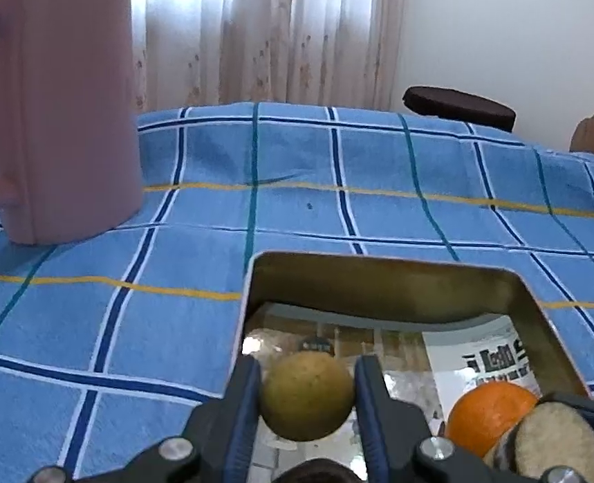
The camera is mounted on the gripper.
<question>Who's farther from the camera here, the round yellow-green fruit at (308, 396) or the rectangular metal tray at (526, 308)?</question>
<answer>rectangular metal tray</answer>
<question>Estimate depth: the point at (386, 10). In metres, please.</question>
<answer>2.102</answer>
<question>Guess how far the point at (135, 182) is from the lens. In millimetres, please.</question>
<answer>342</answer>
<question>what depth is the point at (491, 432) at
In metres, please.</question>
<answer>0.136</answer>
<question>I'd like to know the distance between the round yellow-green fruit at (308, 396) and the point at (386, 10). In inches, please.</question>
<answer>97.0</answer>
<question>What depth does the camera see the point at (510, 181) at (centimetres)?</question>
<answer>40.4</answer>
